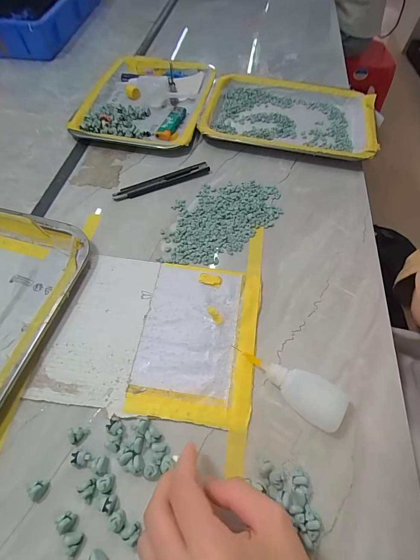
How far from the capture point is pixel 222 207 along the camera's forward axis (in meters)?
0.37

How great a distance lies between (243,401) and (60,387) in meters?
0.16

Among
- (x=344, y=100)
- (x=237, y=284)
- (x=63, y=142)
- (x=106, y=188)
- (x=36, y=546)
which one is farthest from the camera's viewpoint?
(x=344, y=100)

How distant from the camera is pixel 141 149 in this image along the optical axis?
430 millimetres

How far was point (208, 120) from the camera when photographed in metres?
0.47

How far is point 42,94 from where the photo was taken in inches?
21.22

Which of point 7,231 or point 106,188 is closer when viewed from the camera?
point 7,231

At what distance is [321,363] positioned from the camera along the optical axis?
27.1 cm

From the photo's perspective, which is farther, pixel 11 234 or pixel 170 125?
pixel 170 125

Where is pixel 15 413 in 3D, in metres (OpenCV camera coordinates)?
(-0.165, 0.113, 0.246)

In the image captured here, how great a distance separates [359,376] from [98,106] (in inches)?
21.47

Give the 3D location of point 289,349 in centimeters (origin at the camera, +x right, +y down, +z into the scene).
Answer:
(7.6, 6.6, 27.8)

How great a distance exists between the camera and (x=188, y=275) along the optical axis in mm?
315

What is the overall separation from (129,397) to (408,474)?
0.23 metres

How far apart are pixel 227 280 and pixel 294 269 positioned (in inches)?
3.12

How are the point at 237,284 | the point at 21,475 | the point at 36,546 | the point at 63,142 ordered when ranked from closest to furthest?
the point at 36,546 → the point at 21,475 → the point at 237,284 → the point at 63,142

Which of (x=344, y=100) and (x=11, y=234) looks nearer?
(x=11, y=234)

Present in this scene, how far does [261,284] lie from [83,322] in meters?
0.18

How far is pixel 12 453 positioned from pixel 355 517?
0.880ft

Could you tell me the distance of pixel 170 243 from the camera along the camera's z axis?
13.47 inches

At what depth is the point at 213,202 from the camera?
0.38 metres

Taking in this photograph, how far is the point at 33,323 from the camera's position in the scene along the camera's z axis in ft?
0.89

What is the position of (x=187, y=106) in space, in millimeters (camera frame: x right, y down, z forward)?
(-41, -315, 528)
